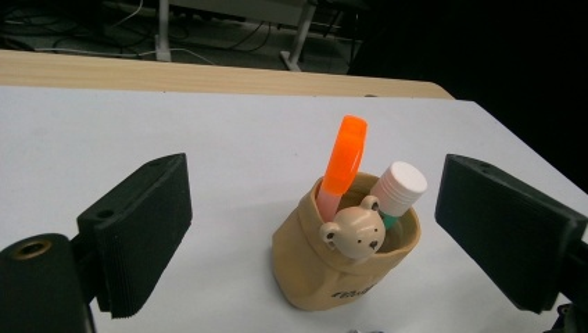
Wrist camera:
Input: Q: distance between the spot at pixel (275, 47) and the spot at pixel (422, 226)? Answer in metres. Digits only.
Output: 1.837
Input: how far between the spot at pixel (470, 269) and the spot at pixel (17, 237)
Answer in metres. Digits only.
Output: 0.367
Input: Does the spot at pixel (350, 100) fall at a range of less than 0.3 metres from the camera? (yes/no)
Output: No.
